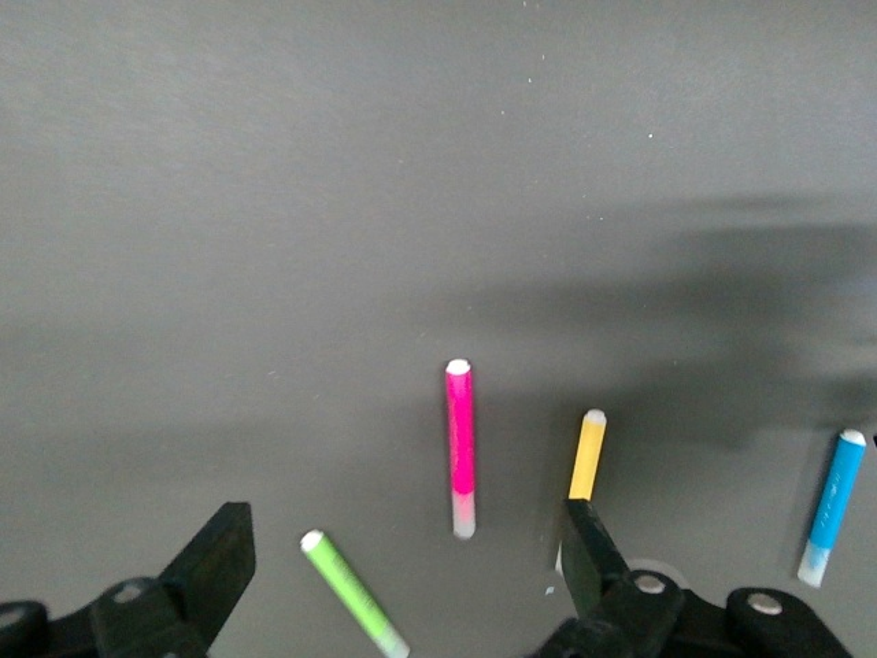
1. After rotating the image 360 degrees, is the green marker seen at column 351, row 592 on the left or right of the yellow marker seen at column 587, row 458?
left
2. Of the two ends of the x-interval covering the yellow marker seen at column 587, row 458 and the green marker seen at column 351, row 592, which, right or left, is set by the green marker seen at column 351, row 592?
left
